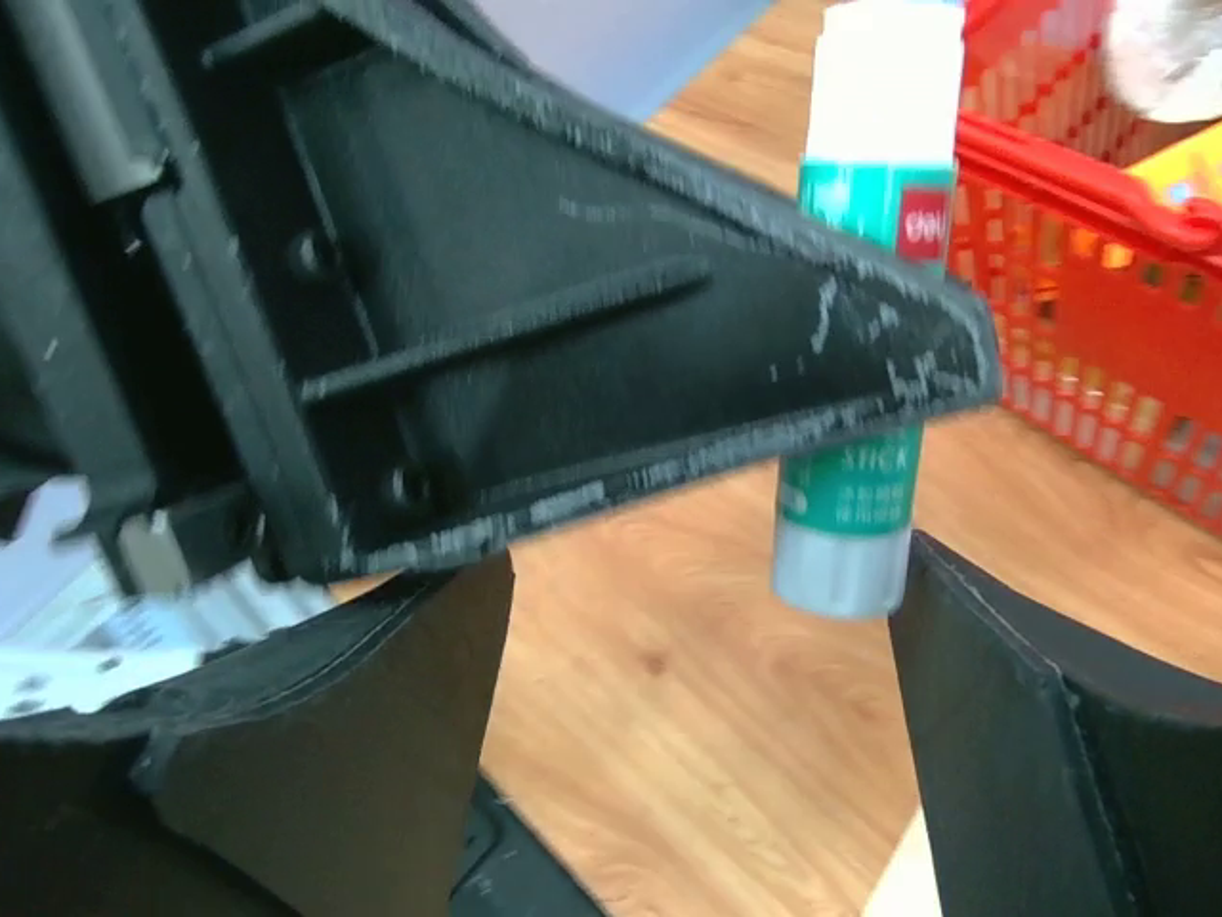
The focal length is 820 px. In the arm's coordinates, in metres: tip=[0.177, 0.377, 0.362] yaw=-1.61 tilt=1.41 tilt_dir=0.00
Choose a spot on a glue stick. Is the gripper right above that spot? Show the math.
Glue stick: at (886, 65)
Going straight down, the gripper lands at: (663, 552)
Offset right in the picture ≈ 0.045 m
Offset up in the picture ≈ 0.024 m
Picture right, in the arm's axes = (cos(yaw), sin(yaw)) = (cos(-1.61), sin(-1.61)) = (-0.039, -0.999)
Picture up, in the arm's axes = (-sin(yaw), cos(yaw)) = (0.999, -0.039)
Move = offset right × picture right + offset up × picture up = 0.045 × (-0.039, -0.999) + 0.024 × (0.999, -0.039) = (0.022, -0.046) m
New position = tip + move = (0.177, 0.377) + (0.022, -0.046) = (0.199, 0.331) m
Length of the move = √(0.022² + (-0.046)²) = 0.051 m
Lined up (within 0.02 m)? 0.051 ≥ 0.02, so no
